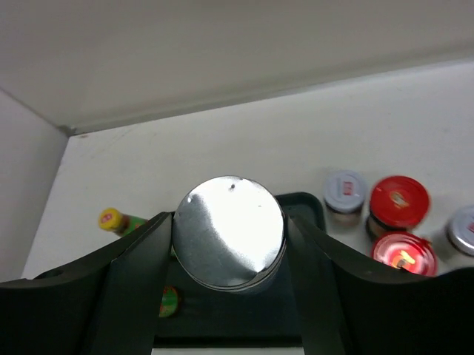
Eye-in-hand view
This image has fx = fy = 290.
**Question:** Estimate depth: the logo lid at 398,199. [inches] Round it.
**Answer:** 14 inches

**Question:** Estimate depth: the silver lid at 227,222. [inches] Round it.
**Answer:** 6 inches

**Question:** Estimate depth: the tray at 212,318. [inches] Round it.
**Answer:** 20 inches

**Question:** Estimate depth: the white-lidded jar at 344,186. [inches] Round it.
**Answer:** 16 inches

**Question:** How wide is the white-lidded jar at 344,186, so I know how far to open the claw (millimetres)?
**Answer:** 55 millimetres

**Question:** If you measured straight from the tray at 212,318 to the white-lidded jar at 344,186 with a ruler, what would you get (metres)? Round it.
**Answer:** 0.31 metres

